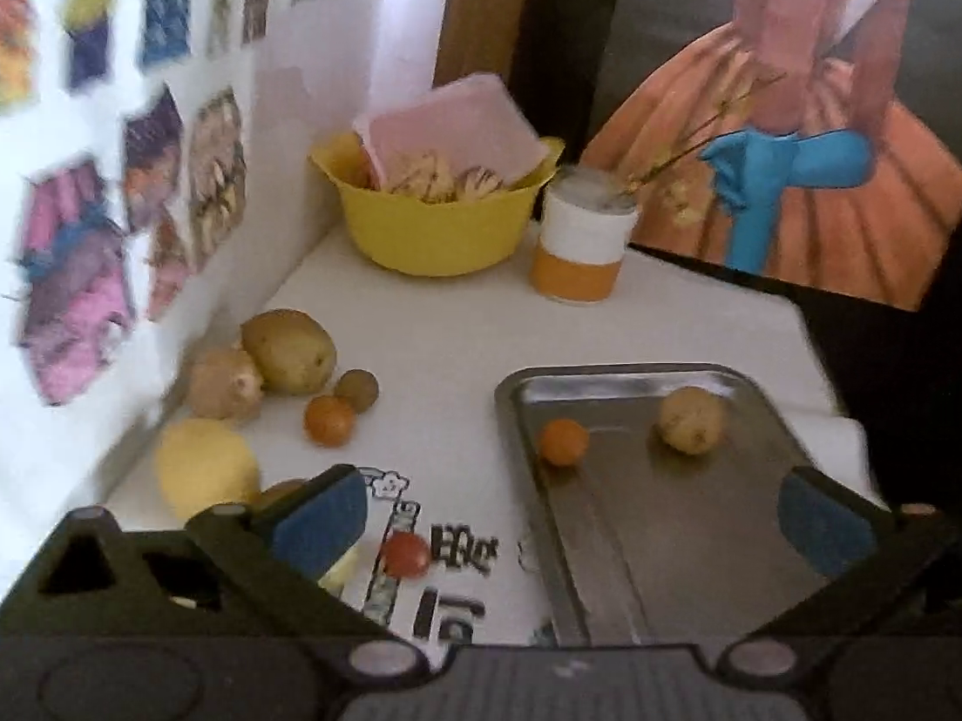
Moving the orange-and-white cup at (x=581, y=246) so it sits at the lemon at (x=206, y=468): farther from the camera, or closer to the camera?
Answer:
closer
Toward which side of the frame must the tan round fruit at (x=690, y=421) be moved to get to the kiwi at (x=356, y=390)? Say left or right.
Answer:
left
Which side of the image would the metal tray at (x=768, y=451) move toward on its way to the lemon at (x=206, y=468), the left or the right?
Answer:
left
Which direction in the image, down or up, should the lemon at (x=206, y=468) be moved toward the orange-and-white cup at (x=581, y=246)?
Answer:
up
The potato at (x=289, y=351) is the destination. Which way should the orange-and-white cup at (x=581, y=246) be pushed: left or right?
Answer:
left
